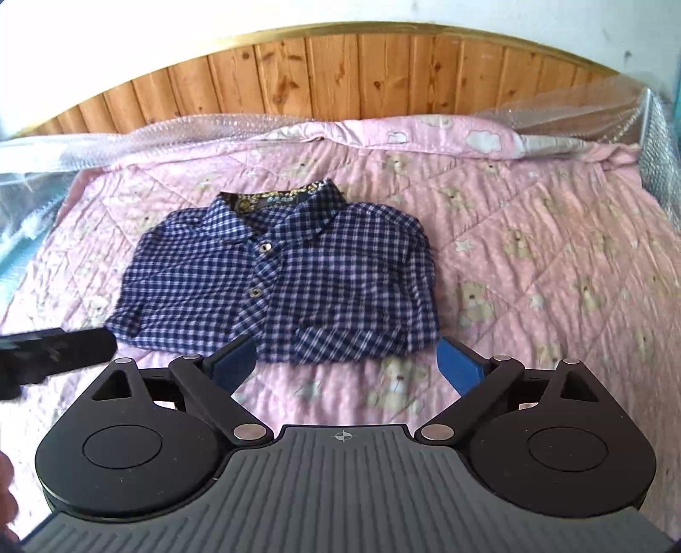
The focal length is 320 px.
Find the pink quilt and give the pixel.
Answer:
(532, 272)

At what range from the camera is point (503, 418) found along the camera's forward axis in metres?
0.062

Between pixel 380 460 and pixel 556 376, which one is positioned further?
pixel 556 376

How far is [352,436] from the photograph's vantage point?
6.1cm

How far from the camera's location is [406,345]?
341mm

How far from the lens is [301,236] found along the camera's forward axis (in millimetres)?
408

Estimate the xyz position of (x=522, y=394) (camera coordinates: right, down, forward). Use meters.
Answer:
(0.054, 0.032, 0.084)

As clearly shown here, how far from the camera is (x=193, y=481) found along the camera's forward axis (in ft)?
0.147

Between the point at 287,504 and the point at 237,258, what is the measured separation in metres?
0.390

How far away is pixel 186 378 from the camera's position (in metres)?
0.081

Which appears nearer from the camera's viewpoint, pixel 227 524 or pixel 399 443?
pixel 227 524

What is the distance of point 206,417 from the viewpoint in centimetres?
6.8

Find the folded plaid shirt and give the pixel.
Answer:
(277,285)

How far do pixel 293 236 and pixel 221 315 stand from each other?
5.41 inches

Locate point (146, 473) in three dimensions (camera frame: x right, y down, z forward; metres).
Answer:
(-0.038, 0.035, 0.044)

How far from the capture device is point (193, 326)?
0.341 metres

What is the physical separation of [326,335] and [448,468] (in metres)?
0.290
